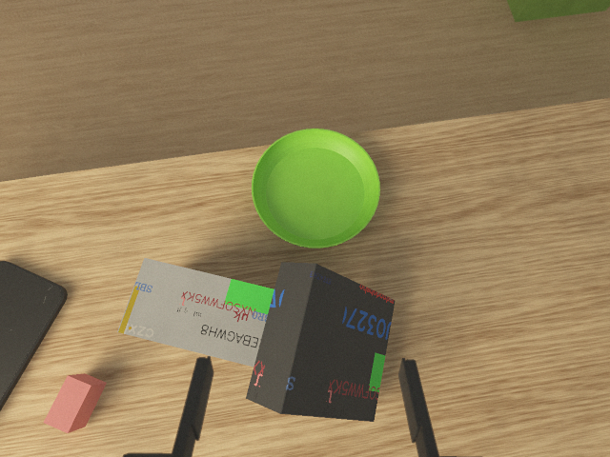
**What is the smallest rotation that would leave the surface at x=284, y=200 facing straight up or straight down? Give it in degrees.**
0 deg

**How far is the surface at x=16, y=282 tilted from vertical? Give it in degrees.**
90 deg

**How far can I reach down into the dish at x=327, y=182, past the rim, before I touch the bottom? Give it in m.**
0.016 m

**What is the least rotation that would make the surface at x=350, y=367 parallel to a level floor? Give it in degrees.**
46 deg

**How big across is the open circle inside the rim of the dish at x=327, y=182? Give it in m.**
0.118 m

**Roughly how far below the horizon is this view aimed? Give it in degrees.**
73 deg

